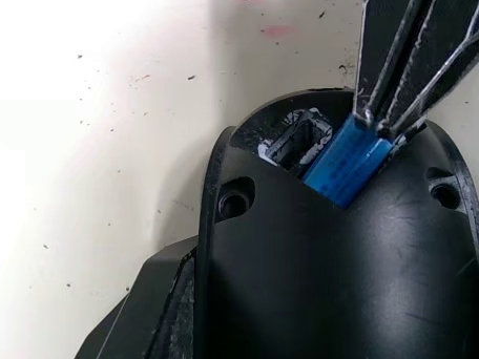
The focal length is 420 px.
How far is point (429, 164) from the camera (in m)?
0.082
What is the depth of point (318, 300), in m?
0.073
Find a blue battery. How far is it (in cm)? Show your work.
Position in the image: (349, 159)
Edge pixels: (323, 194), (373, 129)
Size in the image = √((373 - 323)² + (194 - 129)²) = 82 px
True size ≈ 1.5 cm
Distance = focal length · true size / size in the image = 420 · 1.5 / 82 = 7.7 cm
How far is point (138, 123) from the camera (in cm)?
12.1
